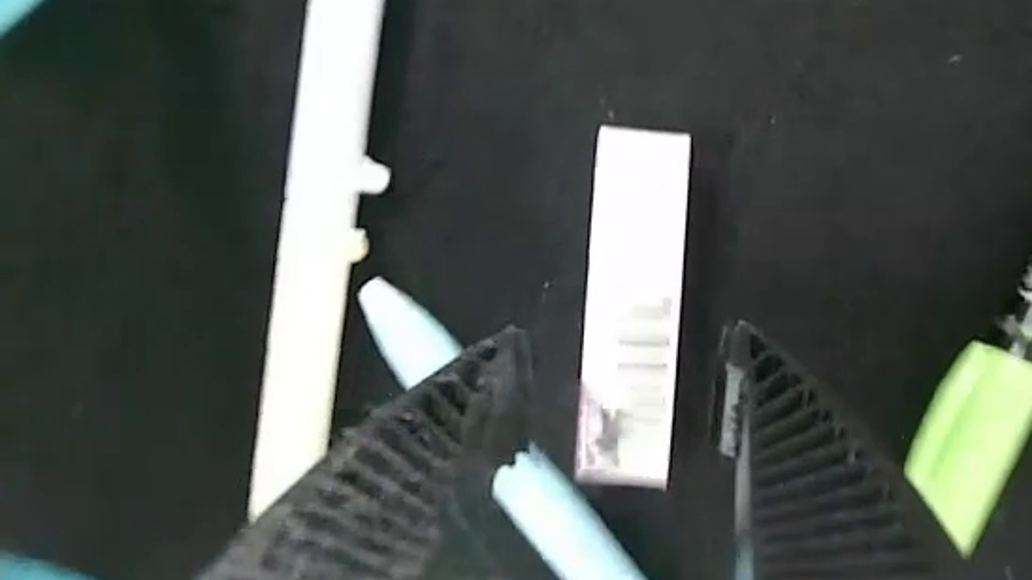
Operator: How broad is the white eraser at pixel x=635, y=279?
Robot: 1.8cm
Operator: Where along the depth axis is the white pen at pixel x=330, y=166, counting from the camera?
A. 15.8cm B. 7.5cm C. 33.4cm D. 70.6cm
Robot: A
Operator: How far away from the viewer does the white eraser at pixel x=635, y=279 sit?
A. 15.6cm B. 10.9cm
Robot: A
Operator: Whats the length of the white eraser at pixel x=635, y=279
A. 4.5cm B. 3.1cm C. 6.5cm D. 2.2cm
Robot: C
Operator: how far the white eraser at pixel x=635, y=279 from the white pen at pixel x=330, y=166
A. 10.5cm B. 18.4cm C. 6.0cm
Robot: C
